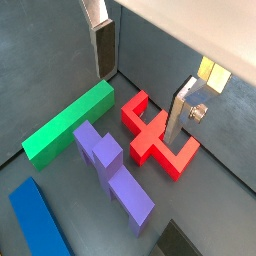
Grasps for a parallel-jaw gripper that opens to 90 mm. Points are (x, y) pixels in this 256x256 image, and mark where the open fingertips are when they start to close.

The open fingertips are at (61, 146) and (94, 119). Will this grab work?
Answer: No

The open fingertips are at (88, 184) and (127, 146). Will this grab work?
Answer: Yes

